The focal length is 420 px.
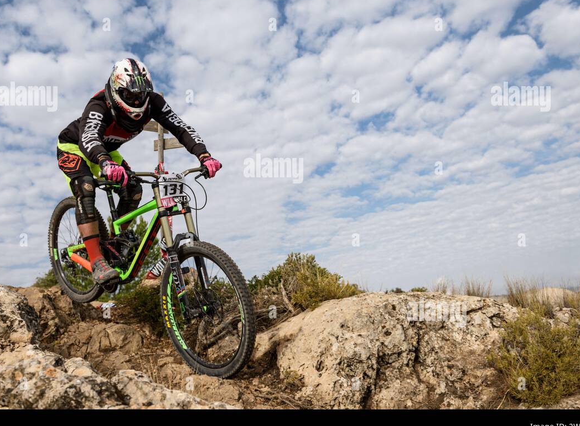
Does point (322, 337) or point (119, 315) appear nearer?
point (322, 337)

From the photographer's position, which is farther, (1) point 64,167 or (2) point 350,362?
(1) point 64,167

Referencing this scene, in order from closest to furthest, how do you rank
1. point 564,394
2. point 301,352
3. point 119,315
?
point 564,394 < point 301,352 < point 119,315

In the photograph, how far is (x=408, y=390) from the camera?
530 cm

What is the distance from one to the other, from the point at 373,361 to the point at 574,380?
2.15m

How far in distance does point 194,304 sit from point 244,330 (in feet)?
2.67

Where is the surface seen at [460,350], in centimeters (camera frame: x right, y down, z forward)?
(223, 180, 569)

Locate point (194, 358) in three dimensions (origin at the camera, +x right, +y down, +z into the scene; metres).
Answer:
(-1.21, 1.84, 5.33)

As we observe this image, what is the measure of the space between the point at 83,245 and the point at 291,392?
175 inches

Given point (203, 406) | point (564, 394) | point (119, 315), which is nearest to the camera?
point (203, 406)

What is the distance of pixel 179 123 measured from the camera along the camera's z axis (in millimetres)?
6375

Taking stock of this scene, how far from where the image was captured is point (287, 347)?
5.88 metres

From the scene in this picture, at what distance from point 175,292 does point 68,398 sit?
226 centimetres

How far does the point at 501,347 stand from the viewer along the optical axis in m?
5.37

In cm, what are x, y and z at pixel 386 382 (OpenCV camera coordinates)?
(120, 211, 539)

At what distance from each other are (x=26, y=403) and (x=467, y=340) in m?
5.08

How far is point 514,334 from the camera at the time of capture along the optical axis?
5459 mm

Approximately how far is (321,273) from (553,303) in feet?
15.3

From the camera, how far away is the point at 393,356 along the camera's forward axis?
557 centimetres

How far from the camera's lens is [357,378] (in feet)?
17.3

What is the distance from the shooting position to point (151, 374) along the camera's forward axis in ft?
17.2

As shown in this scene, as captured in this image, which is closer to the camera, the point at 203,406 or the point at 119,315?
the point at 203,406

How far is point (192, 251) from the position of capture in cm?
513
